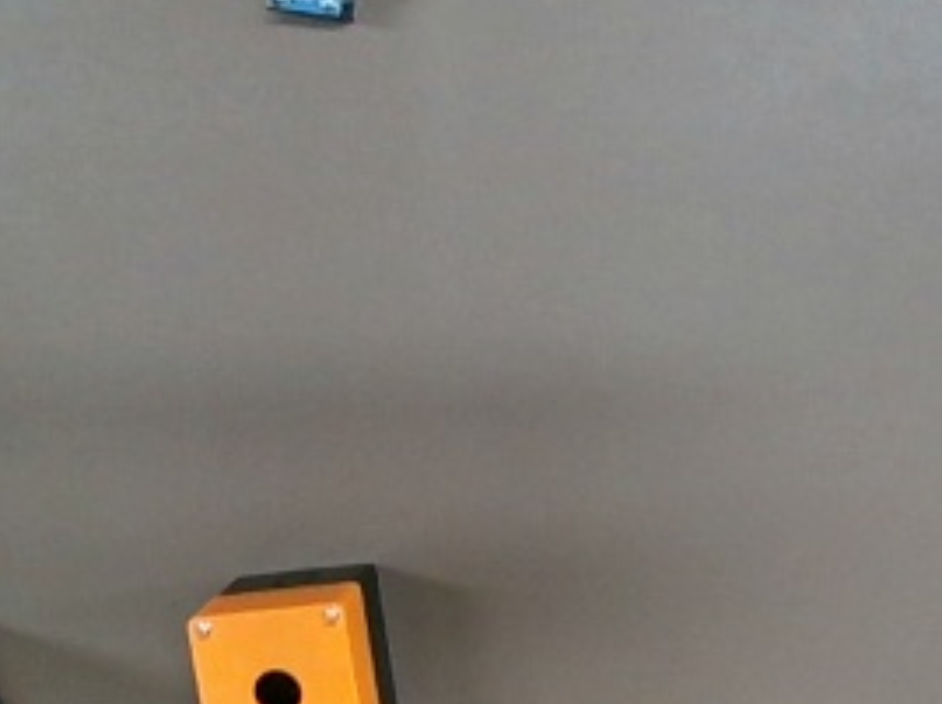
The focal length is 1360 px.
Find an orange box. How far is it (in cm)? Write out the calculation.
Pixel: (292, 649)
Edges: (198, 684), (386, 663)
Size in the image = sqrt((386 - 198)^2 + (684 - 663)^2) = 189 px
Actual size ≈ 8.4 cm
Depth = focal length * actual size / size in the image = 1360 * 8.4 / 189 = 60.4 cm
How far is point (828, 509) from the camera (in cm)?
65.8
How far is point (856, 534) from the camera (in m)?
0.659
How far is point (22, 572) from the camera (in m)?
0.670
